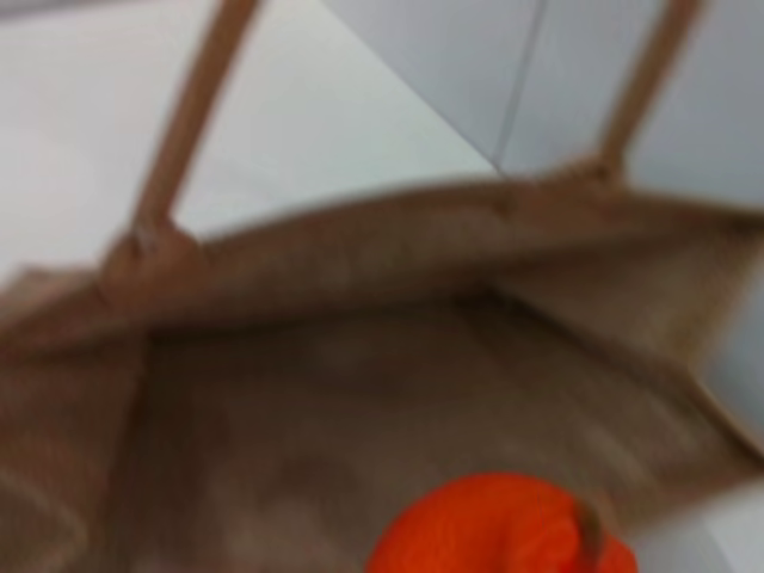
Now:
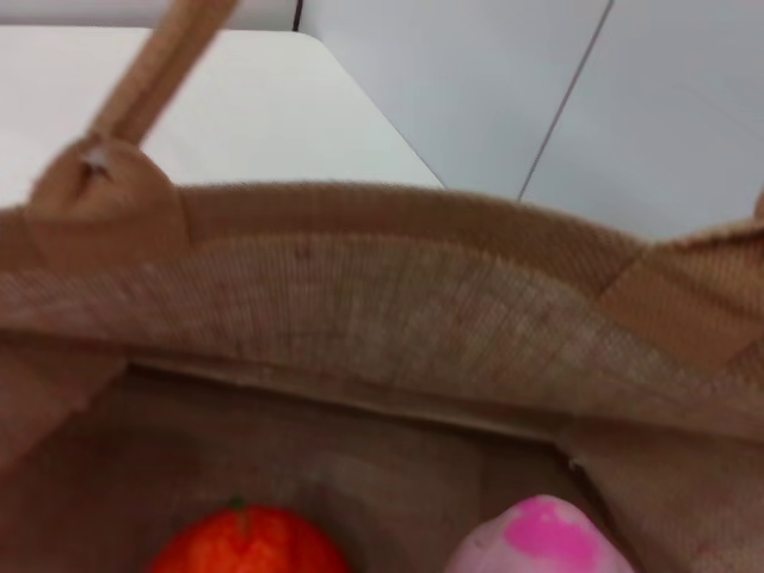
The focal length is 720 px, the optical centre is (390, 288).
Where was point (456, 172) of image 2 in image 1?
[460, 129]
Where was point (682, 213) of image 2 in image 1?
[661, 145]
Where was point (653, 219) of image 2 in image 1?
[637, 153]
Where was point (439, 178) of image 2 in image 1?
[445, 135]
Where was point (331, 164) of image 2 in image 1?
[347, 139]
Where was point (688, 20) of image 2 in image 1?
out of view
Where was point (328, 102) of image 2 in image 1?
[334, 79]
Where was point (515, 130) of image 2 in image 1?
[507, 86]
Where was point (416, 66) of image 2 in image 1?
[409, 35]
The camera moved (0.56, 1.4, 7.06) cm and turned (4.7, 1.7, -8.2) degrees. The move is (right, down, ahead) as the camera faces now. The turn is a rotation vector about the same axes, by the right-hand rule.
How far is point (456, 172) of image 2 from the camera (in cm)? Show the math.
In image 1: (460, 129)
Lens distortion: small
With the camera's turn undone = (460, 129) rotated by (-4.7, -1.7, 8.2) degrees = (455, 200)
Shift in y = 200 − 172 = 28 px
Pixels from centre = 200 − 288 = -88 px
Depth = (focal length × move down − pixels from centre × move ahead) / shift = (720 × 1.4 − (-88) × 7.06) / 28 = (1008 − (-621.28)) / 28 = 1629.28 / 28 = 58.2 cm
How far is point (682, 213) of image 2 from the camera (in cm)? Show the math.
In image 1: (661, 145)
Lens distortion: small
With the camera's turn undone = (661, 145) rotated by (-4.7, -1.7, 8.2) degrees = (647, 244)
Shift in x = 647 − 682 = -35 px
Pixels from centre = 647 − 390 = 257 px
Depth = (focal length × move right − pixels from centre × move ahead) / shift = (720 × 0.56 − 257 × 7.06) / (-35) = (403.2 − 1814.42) / (-35) = -1411.22 / (-35) = 40.3 cm
